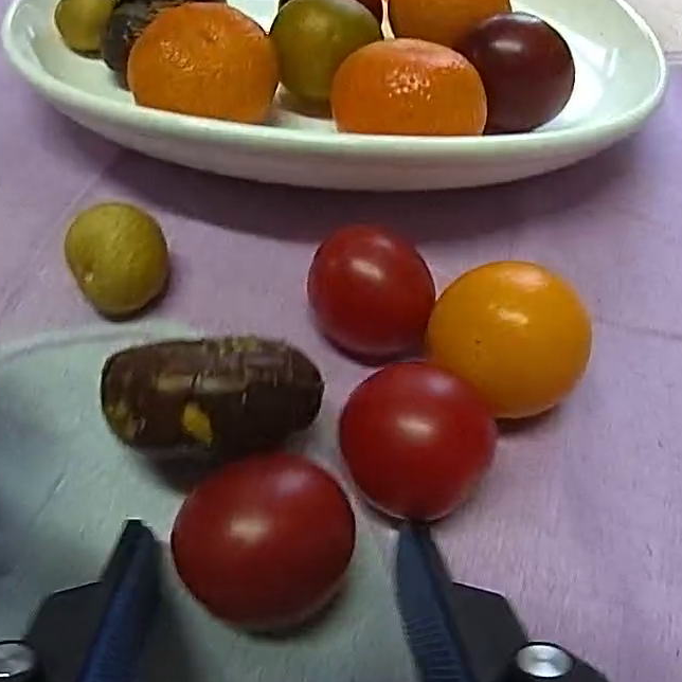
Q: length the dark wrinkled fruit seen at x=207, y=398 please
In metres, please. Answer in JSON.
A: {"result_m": 0.040}
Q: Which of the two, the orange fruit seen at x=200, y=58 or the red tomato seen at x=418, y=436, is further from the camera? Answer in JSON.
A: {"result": "orange fruit"}
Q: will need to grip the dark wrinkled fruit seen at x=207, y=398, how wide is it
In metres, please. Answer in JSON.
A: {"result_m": 0.020}
